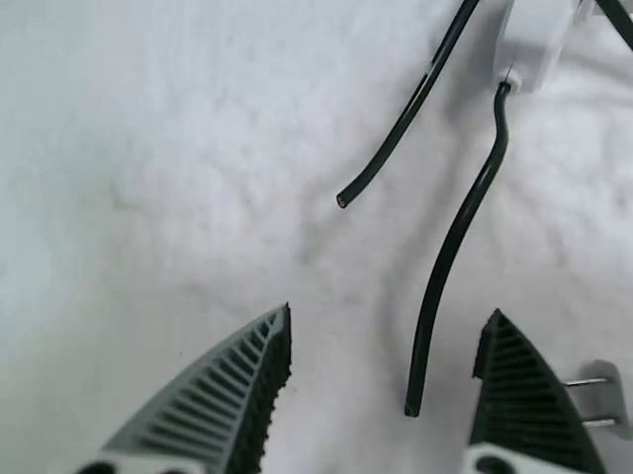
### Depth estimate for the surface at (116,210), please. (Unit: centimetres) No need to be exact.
17 centimetres, roughly.

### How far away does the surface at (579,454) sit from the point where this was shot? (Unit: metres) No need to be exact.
I'd say 0.08 metres.

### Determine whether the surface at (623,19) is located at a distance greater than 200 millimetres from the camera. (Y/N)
N.

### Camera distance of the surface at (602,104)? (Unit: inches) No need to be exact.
6 inches or so.

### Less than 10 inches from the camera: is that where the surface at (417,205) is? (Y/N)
Y.

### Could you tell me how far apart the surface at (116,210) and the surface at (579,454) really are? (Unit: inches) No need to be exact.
About 6 inches.

